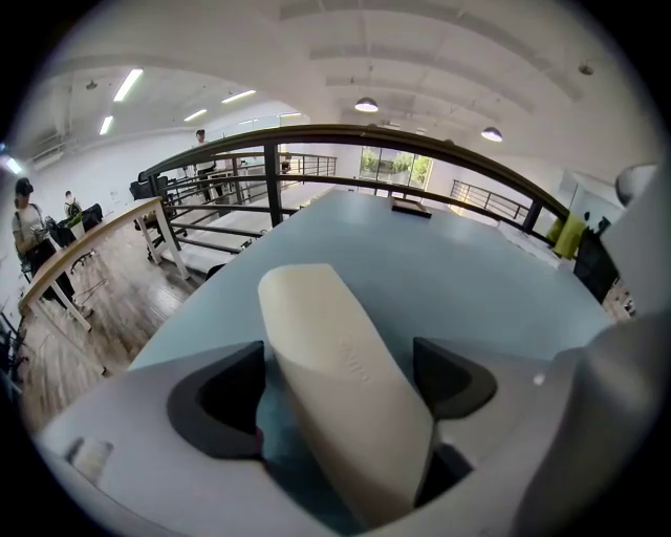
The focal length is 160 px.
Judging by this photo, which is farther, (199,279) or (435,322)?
(199,279)

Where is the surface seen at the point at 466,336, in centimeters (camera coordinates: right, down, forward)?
(11.9, 6.6, 11.6)

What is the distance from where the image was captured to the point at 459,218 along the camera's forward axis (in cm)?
45.3

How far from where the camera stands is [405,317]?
0.437 ft

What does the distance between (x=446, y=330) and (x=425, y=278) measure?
74 mm

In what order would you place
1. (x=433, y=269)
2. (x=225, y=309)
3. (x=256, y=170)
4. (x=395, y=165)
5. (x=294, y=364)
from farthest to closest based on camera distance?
1. (x=395, y=165)
2. (x=256, y=170)
3. (x=433, y=269)
4. (x=225, y=309)
5. (x=294, y=364)

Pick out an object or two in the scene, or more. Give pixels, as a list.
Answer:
- glasses case (326, 337)

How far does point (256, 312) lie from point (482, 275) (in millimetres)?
309

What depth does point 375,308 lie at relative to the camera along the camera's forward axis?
0.139m

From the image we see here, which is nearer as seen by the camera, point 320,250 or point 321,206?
point 320,250

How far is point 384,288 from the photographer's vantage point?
0.162 metres

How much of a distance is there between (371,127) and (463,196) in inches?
246.38

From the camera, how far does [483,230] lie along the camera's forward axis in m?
0.400

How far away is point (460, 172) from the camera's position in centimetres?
449.9

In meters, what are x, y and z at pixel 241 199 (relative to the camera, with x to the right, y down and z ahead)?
(-1.553, -1.064, 2.187)

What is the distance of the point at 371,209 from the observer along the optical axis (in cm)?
39.0

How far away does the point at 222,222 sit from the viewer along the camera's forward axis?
183.3 centimetres
